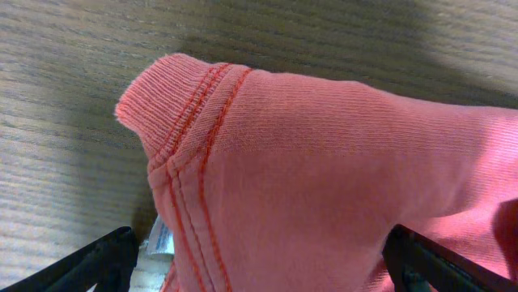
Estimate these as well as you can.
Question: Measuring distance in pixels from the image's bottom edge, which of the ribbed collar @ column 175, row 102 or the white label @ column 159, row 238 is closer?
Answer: the white label

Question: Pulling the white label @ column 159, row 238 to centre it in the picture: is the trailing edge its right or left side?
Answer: left

